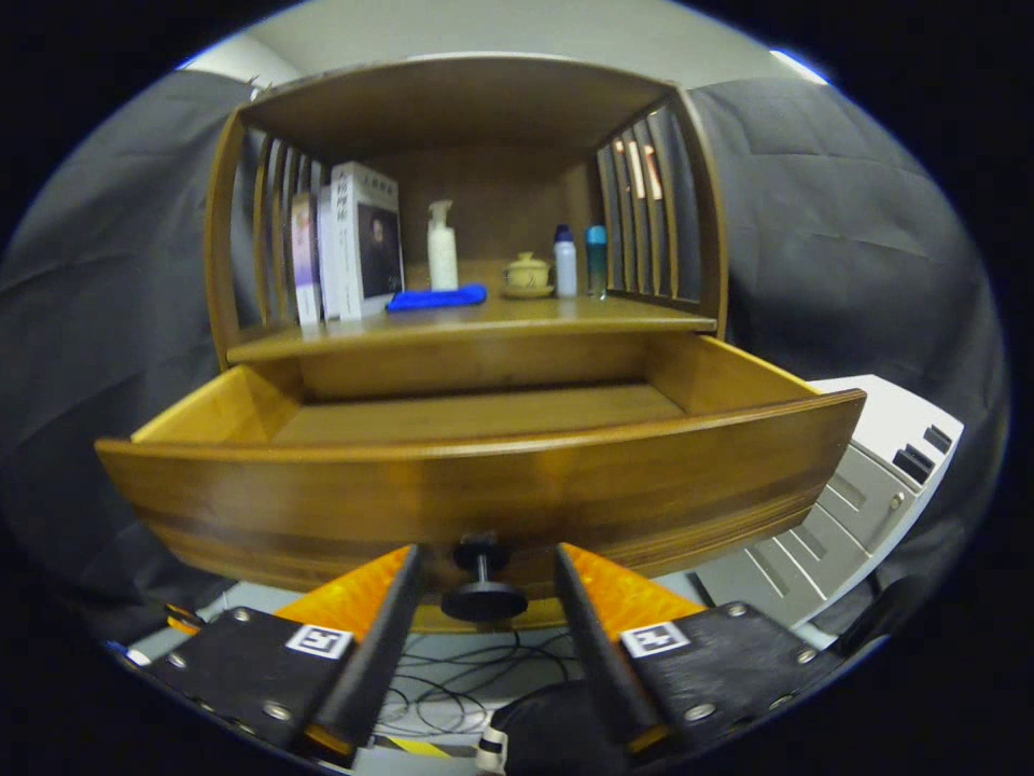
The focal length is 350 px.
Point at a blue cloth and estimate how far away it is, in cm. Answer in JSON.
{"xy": [437, 298], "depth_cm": 48.4}
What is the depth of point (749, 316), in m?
0.93
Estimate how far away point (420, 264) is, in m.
0.60
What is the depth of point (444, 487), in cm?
13.3
